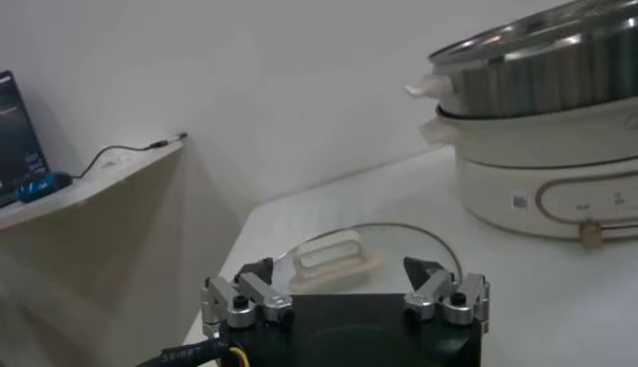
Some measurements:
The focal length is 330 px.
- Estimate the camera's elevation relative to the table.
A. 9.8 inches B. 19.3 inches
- A. 9.8 inches
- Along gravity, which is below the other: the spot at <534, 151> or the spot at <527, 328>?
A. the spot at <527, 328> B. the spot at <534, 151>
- A. the spot at <527, 328>
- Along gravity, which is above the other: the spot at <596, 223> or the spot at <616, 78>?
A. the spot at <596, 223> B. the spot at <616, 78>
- B. the spot at <616, 78>
